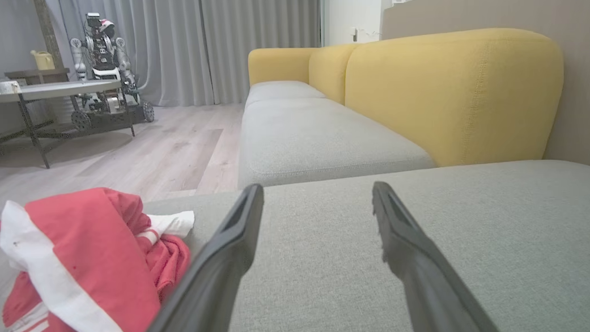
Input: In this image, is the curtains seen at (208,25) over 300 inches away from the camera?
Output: no
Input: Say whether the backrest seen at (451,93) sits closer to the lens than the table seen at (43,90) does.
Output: yes
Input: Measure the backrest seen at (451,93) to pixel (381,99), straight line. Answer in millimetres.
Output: Close to 472 millimetres.
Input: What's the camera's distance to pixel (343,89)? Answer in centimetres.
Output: About 179.5 centimetres.
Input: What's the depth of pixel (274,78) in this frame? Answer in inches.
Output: Its depth is about 114.9 inches.
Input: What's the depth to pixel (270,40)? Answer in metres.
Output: 3.627 metres.
